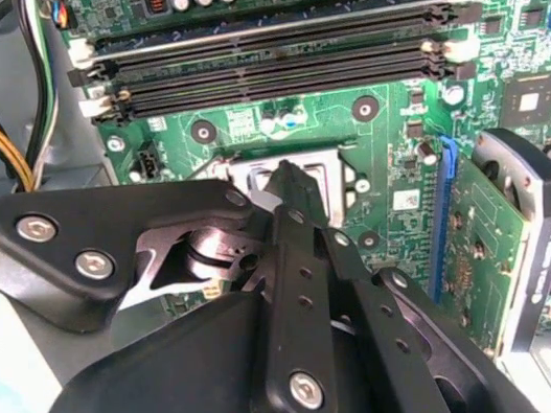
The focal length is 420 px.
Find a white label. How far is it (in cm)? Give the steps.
Location: (405, 200)
Endpoints: (393, 200), (419, 200)
Size in pixels = 419 - 393 = 26 px
Actual size ≈ 1.3 cm
Distance = focal length × actual size / size in pixels = 420 × 1.3 / 26 = 21.0 cm
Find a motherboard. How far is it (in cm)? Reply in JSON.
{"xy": [370, 77], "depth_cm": 17.4}
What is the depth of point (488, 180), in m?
0.157
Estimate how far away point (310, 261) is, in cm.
10.1
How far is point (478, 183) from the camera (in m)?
0.164
